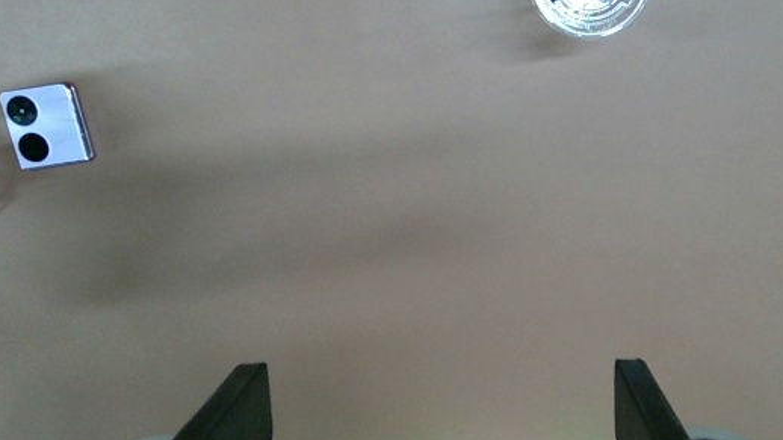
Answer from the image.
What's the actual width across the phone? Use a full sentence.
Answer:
Edge to edge, the phone spans 8 centimetres.
